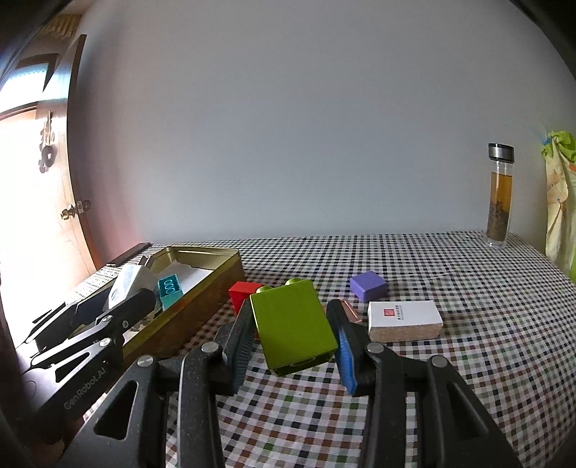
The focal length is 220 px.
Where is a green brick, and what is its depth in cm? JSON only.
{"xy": [292, 322], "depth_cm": 9.1}
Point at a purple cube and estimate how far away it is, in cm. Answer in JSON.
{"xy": [369, 286], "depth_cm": 25.6}
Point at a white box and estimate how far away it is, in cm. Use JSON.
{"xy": [405, 319], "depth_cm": 18.4}
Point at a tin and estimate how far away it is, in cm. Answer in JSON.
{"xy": [202, 295], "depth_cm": 25.2}
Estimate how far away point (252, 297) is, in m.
0.099
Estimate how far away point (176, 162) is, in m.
0.518
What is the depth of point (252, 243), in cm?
49.7
